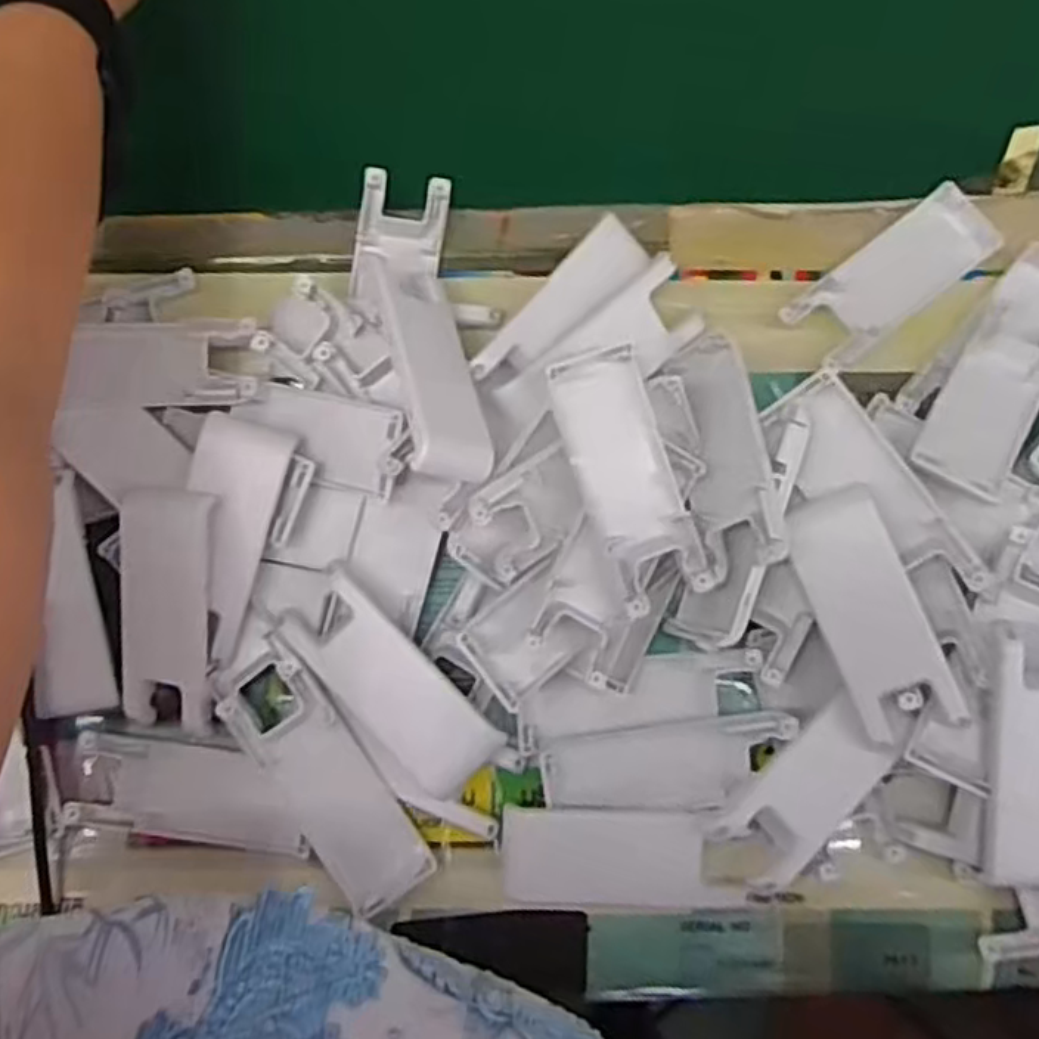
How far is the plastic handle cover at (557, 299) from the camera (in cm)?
41.1
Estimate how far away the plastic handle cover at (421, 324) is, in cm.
39.8
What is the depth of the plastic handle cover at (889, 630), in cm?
37.5
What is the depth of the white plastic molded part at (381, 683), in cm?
39.2
